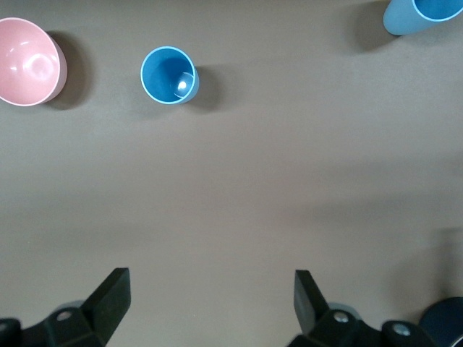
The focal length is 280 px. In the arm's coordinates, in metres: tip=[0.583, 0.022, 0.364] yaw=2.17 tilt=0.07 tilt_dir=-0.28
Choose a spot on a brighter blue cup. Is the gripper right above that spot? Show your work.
Brighter blue cup: pixel (169, 77)
Going straight down, the gripper lands at: (236, 174)
Error right in the picture ≈ -0.111 m
Error up in the picture ≈ 0.174 m
Picture right, in the arm's axes = (cos(yaw), sin(yaw)) = (cos(2.17), sin(2.17)) = (-0.564, 0.826)
Picture up, in the arm's axes = (-sin(yaw), cos(yaw)) = (-0.826, -0.564)
Move = error right × picture right + error up × picture up = -0.111 × (-0.564, 0.826) + 0.174 × (-0.826, -0.564) = (-0.081, -0.190) m
New position = tip + move = (0.583, 0.022) + (-0.081, -0.190) = (0.502, -0.168) m
Distance to move = √((-0.081)² + (-0.190)²) = 0.207 m
Lined up (within 0.02 m)? 0.207 ≥ 0.02, so no
